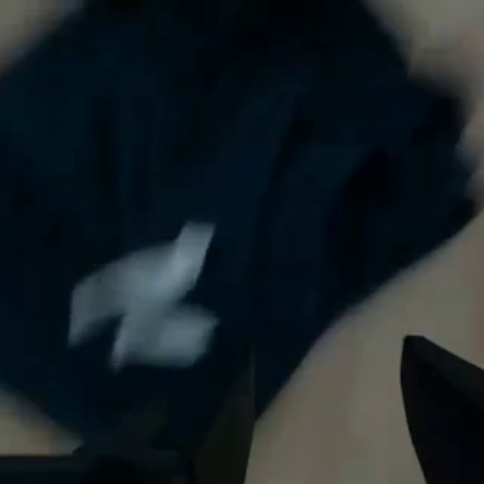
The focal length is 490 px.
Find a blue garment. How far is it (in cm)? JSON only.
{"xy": [235, 115], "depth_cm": 19.9}
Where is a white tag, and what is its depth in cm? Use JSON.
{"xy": [133, 292], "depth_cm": 17.9}
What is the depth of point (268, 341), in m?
0.184
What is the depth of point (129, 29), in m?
0.195
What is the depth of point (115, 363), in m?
0.175
